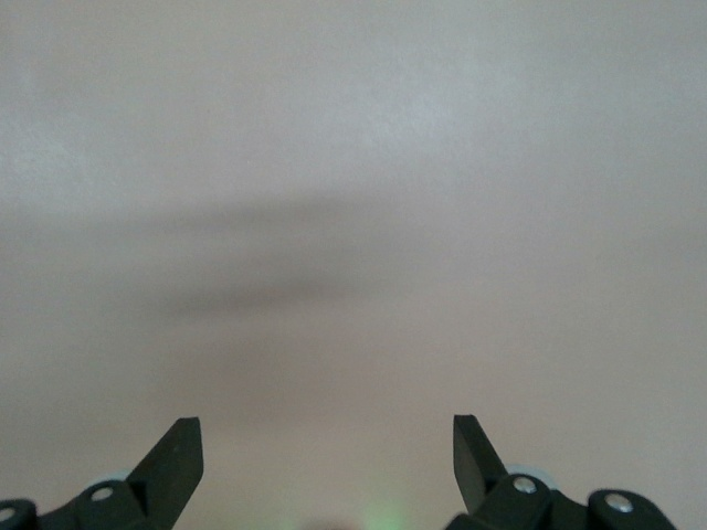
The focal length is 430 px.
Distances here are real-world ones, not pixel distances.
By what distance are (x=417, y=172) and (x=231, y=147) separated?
24.0 cm

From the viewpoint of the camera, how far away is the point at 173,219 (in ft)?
1.860

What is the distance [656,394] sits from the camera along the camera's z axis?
2.113 feet

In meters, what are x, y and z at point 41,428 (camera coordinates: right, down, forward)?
(-0.475, 0.245, 0.639)

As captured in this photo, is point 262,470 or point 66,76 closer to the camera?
point 66,76

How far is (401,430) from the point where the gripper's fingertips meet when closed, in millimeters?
533

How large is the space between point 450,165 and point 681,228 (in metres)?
0.331

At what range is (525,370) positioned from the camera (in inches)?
24.86

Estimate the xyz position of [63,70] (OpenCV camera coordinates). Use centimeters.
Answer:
(-35.7, -24.0, 51.7)

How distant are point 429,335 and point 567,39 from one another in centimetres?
41.7

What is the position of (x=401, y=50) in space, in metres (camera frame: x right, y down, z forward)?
(0.055, -0.264, 0.517)

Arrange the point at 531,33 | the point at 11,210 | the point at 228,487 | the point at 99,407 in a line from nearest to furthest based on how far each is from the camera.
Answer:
1. the point at 531,33
2. the point at 11,210
3. the point at 99,407
4. the point at 228,487

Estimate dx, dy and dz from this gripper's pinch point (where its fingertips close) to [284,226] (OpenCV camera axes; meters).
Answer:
(-0.085, -0.113, 0.408)

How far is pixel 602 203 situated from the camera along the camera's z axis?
56.8 cm

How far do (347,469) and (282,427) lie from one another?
126 mm

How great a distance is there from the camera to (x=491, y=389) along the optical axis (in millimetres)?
638

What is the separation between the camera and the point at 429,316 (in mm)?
607

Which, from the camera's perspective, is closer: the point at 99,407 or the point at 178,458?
the point at 178,458

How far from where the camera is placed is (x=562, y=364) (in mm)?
630

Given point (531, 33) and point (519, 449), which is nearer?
point (531, 33)

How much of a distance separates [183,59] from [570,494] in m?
0.856

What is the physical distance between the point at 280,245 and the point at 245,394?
23.5cm

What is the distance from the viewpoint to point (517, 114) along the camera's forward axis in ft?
1.764

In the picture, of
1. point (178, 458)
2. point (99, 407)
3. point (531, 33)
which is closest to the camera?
point (178, 458)

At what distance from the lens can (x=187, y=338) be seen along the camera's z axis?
61.1 centimetres

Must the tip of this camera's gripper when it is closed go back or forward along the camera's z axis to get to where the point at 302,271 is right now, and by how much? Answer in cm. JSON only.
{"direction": "forward", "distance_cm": 42.4}

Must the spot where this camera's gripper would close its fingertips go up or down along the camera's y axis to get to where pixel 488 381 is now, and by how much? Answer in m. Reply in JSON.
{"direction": "down", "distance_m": 0.111}
